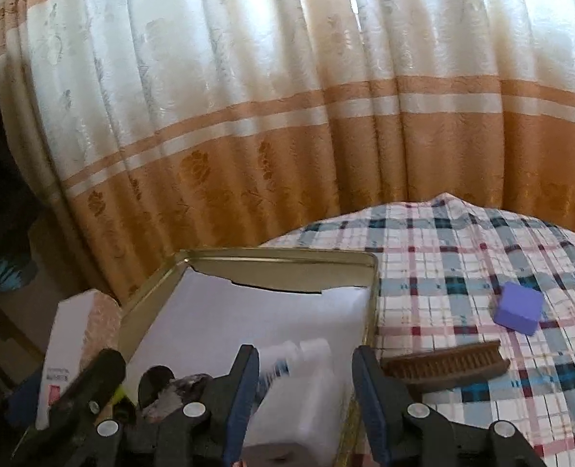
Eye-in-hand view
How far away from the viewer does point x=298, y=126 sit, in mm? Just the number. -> 548
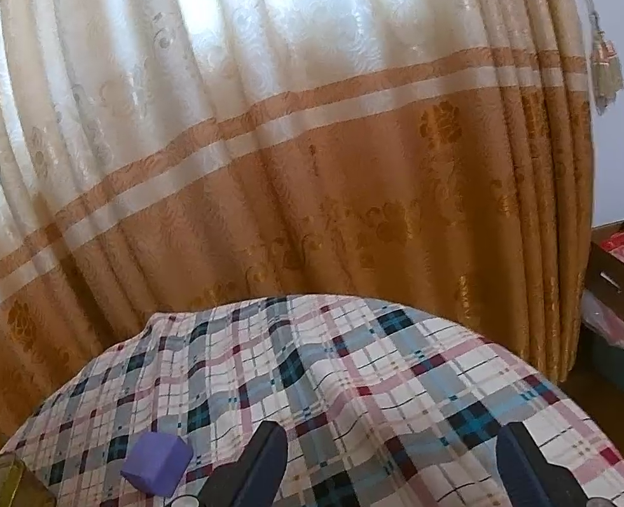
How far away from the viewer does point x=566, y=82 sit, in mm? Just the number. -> 515
